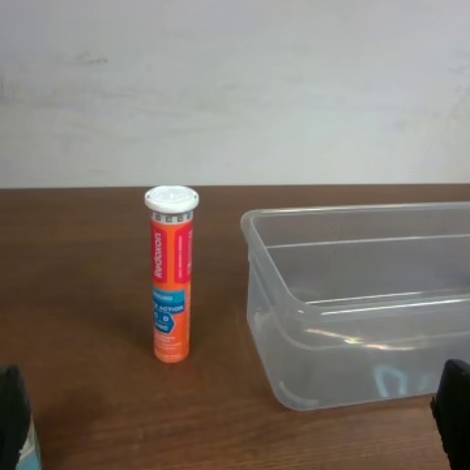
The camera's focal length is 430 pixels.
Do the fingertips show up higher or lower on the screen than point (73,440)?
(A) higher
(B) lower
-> A
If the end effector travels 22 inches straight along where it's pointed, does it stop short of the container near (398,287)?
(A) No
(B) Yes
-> A
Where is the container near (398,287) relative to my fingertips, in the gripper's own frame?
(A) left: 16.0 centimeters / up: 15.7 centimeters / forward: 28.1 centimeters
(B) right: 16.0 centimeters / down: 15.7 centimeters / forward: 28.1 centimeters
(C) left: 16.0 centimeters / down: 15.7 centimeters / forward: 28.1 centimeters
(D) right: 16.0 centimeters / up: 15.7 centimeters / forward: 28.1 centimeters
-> B
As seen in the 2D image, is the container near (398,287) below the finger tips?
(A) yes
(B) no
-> B
